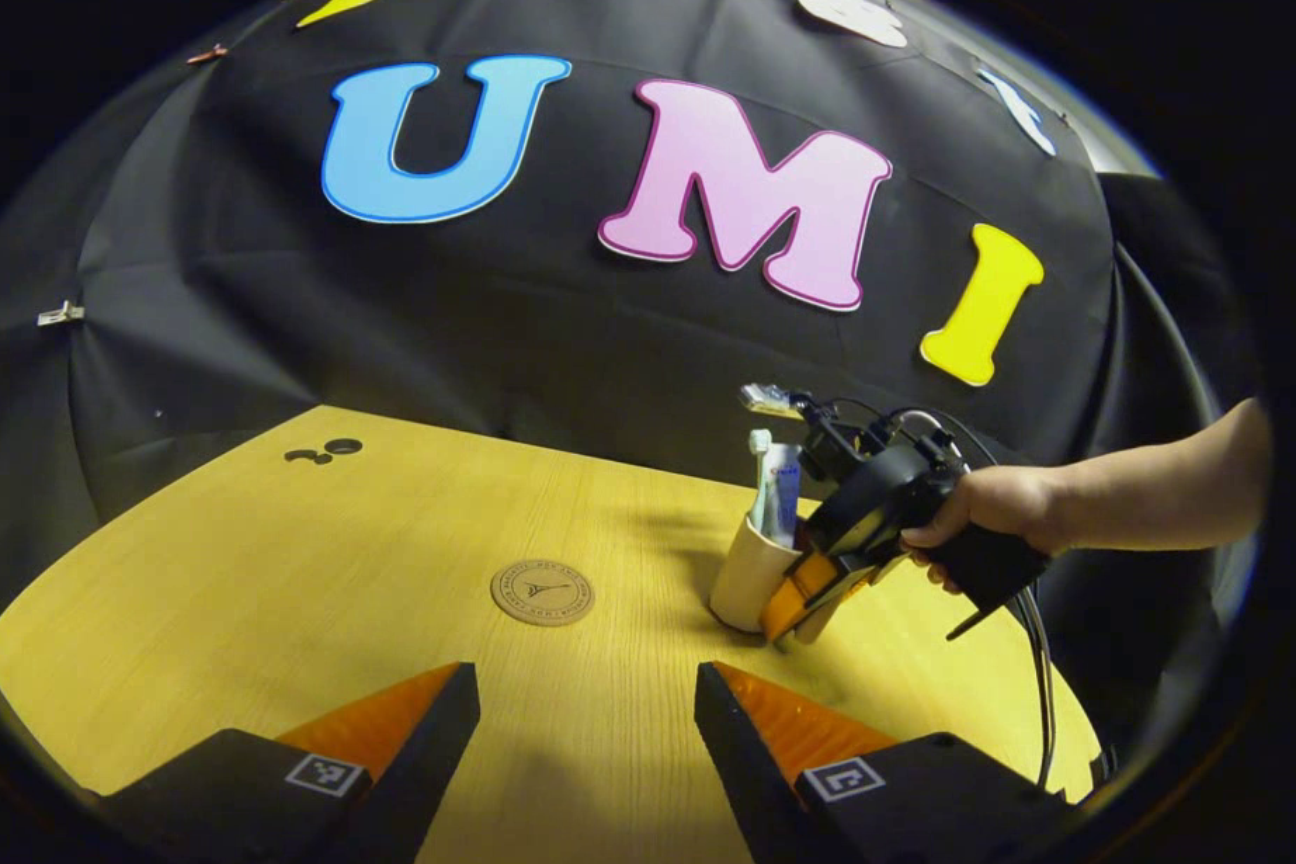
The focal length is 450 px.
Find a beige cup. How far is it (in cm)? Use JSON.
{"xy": [742, 583], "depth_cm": 35.1}
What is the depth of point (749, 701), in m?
0.119
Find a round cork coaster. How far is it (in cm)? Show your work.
Position in the image: (542, 592)
Edge pixels: (490, 587), (594, 597)
Size in the image = √((594 − 490)² + (597 − 587)²) = 104 px
Real size ≈ 8.7 cm
Depth = focal length × real size / size in the image = 450 × 8.7 / 104 = 37.6 cm
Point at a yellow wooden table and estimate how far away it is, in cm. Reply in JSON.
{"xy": [257, 590], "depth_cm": 26.5}
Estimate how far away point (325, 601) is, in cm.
28.1
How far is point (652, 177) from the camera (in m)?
0.419
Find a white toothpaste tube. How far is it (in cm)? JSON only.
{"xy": [784, 499], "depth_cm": 32.9}
